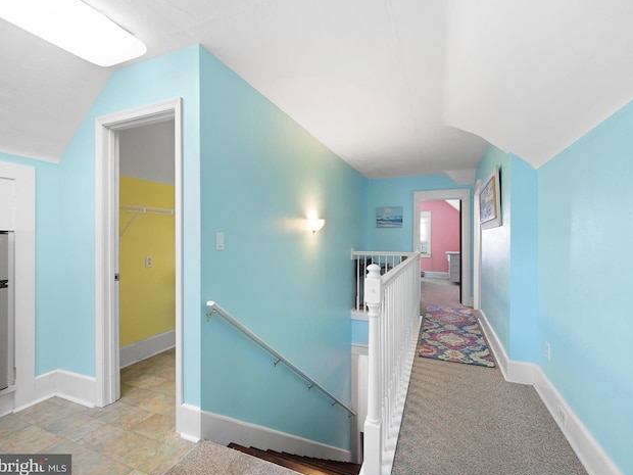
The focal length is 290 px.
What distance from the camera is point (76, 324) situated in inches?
85.3

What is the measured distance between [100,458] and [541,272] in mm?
3200

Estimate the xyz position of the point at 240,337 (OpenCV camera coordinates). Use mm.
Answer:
(-538, 706, 2089)

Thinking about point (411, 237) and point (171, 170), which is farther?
point (411, 237)

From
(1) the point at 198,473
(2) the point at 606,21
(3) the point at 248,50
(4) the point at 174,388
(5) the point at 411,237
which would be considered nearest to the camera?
(2) the point at 606,21

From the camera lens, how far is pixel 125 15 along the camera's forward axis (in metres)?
1.52

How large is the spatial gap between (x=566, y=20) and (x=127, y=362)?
386 centimetres

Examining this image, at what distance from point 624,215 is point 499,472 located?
1425mm

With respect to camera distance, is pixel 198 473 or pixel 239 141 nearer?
pixel 198 473

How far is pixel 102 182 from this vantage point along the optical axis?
2042 millimetres

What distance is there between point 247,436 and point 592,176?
266 cm

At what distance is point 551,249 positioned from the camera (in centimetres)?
215

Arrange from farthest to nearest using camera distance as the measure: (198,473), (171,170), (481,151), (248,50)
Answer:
(481,151) → (171,170) → (248,50) → (198,473)

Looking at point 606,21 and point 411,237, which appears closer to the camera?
point 606,21

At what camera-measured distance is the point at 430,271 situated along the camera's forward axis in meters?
9.16

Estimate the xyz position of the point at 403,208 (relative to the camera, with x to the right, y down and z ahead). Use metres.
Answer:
(1.66, -0.55, 5.55)

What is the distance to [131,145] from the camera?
282 centimetres

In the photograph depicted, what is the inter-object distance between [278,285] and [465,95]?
2115 millimetres

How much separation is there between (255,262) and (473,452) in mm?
1826

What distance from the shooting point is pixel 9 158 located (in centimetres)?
198

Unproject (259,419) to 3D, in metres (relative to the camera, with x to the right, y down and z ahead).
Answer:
(-0.43, 1.39, 2.27)

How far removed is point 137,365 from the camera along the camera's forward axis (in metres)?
2.86

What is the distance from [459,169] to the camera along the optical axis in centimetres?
493
